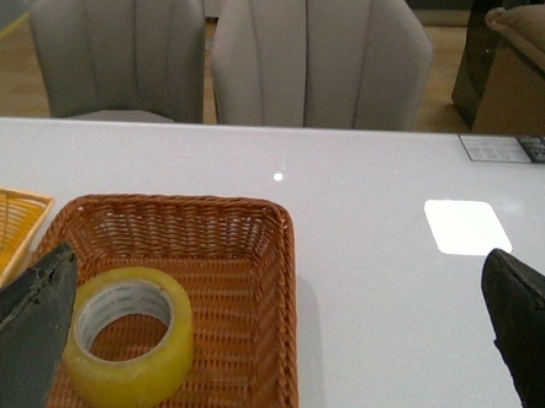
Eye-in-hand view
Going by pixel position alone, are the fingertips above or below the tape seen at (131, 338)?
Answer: above
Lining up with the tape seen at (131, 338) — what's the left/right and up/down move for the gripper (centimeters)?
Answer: 11.2 to the left, 31.7 down
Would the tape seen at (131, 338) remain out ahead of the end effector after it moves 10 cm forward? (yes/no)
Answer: yes
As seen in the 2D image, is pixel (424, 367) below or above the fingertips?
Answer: below
